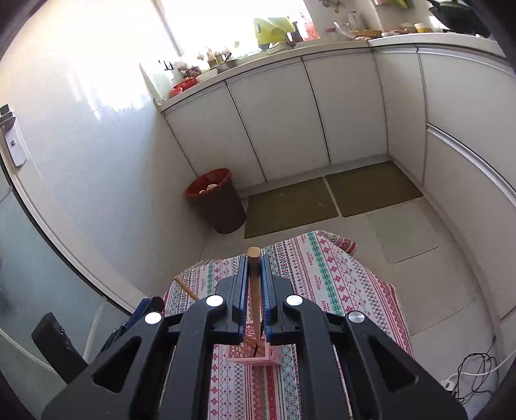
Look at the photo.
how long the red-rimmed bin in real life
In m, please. 0.370 m.
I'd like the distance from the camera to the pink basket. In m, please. 0.258 m.
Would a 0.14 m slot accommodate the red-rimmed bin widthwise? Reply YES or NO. NO.
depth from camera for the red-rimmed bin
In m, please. 0.998 m.
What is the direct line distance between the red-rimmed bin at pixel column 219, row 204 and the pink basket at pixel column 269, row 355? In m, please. 0.813 m.
